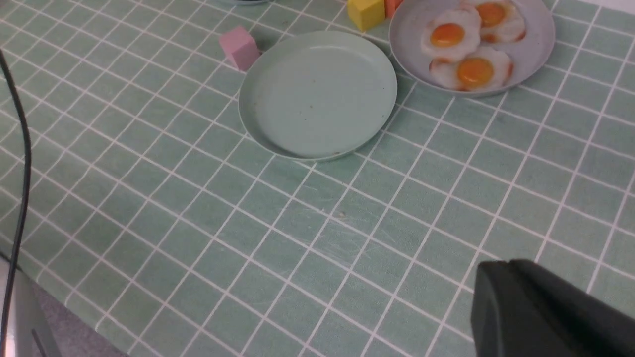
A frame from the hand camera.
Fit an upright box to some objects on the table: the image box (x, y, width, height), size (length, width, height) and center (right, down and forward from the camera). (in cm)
- pink block: [219, 26, 41, 45]; [3.9, 3.6, 3.7]; [-9.9, -16.5, 58.9] cm

